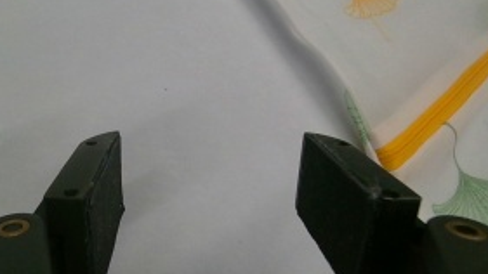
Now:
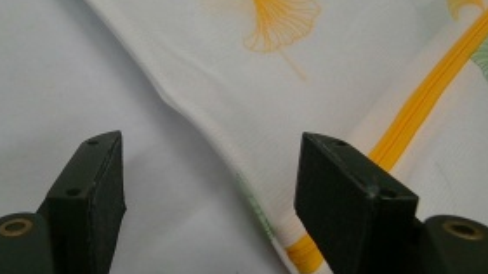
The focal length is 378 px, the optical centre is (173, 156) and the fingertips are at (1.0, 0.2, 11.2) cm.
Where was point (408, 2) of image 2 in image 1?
out of view
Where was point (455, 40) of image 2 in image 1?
out of view
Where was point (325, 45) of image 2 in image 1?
[404, 21]
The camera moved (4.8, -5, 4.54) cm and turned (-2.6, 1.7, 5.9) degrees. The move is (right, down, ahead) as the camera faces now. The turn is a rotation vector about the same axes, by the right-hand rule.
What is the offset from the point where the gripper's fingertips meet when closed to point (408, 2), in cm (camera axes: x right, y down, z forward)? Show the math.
In image 1: out of view, so can't triangulate
Depth ~ 19.1 cm
Right of the camera ~ 12.0 cm
Down from the camera ~ -7.9 cm
From the fingertips = (right, down, depth) - fingertips = (12.0, -7.9, 19.1) - (1.0, 0.2, 11.2) = (11.0, -8.1, 7.9) cm
Between the fingers? no
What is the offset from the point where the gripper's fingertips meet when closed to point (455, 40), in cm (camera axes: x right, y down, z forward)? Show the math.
In image 1: out of view, so can't triangulate
Depth ~ 19.2 cm
Right of the camera ~ 14.5 cm
Down from the camera ~ -5.9 cm
From the fingertips = (right, down, depth) - fingertips = (14.5, -5.9, 19.2) - (1.0, 0.2, 11.2) = (13.5, -6.1, 8.0) cm
Between the fingers? no
